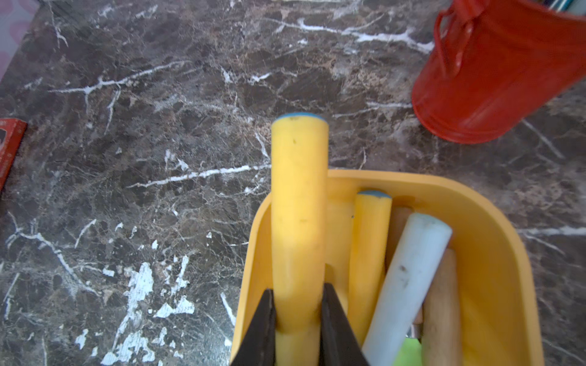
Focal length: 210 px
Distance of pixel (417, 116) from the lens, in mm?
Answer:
Roughly 206 mm.
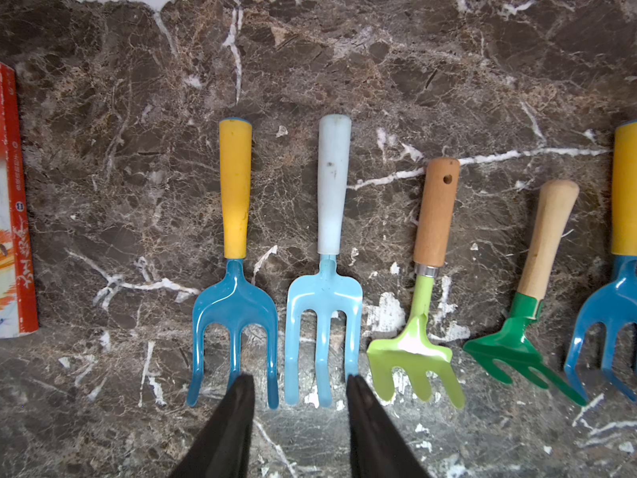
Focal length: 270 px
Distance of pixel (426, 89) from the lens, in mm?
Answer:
Roughly 234 mm.
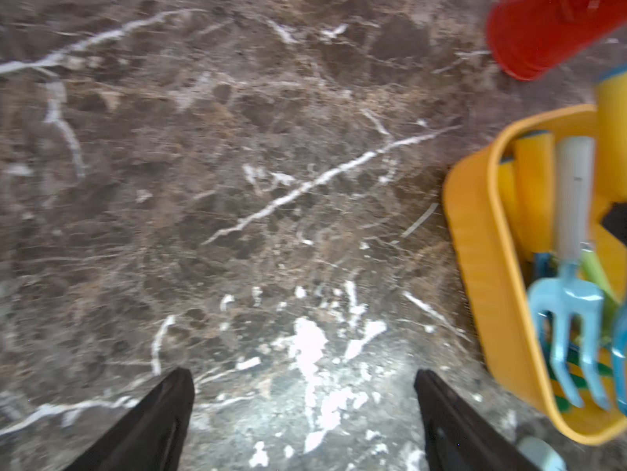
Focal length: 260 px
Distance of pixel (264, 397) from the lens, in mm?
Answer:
Roughly 215 mm.
